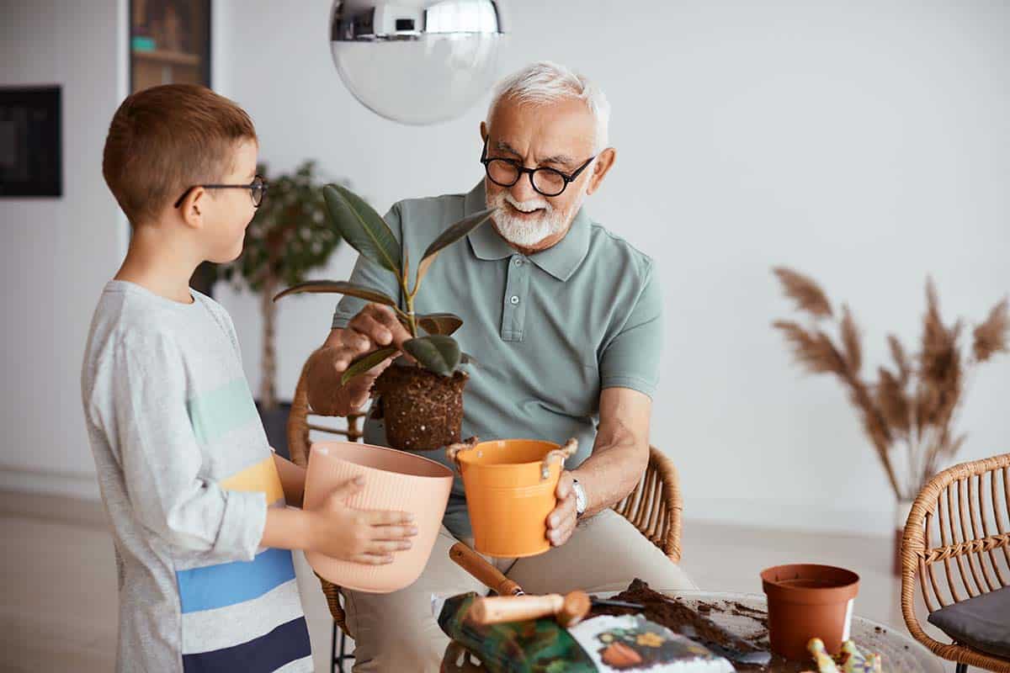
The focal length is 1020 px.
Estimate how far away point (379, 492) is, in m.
1.257
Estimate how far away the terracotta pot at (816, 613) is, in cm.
119.2
